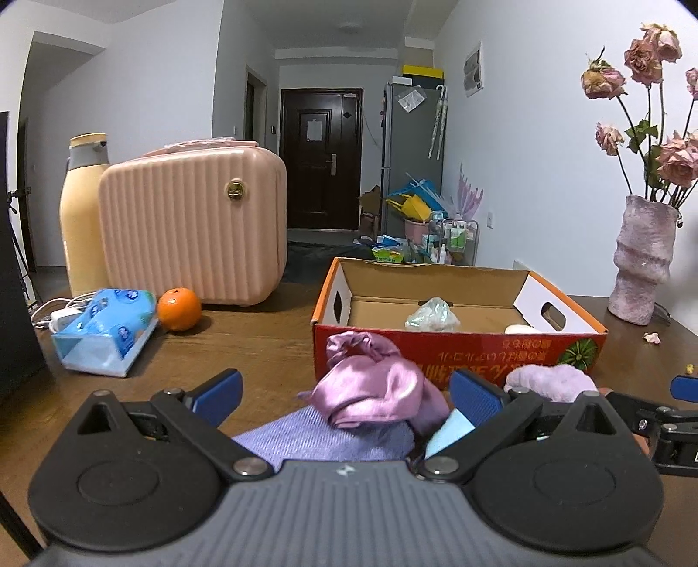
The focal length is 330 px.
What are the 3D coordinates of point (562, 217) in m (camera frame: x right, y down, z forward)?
(0.828, -0.285, 1.035)

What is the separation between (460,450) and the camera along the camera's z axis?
2.57 inches

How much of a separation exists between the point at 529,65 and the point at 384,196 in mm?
1935

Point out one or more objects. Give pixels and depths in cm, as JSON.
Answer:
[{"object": "folded lilac cloth", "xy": [306, 436], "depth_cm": 20.5}, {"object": "crumpled pink satin cloth", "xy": [371, 384], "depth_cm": 22.1}]

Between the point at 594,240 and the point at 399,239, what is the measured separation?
82.62 inches

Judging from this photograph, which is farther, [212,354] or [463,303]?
[463,303]

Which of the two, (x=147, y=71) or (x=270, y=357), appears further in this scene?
(x=147, y=71)

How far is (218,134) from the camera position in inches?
95.08

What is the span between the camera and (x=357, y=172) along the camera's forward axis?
14.823 feet

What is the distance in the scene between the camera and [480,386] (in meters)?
0.114

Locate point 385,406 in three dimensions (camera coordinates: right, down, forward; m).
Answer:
(0.026, 0.077, 0.209)

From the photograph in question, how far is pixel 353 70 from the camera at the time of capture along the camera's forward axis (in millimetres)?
3878

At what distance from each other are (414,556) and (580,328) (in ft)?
1.325

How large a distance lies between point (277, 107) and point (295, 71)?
0.624 m

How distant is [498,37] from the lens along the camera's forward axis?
1.300 meters

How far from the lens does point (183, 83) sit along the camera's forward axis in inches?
82.22

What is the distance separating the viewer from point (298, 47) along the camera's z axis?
354.3 cm

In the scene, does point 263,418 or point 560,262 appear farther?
point 560,262
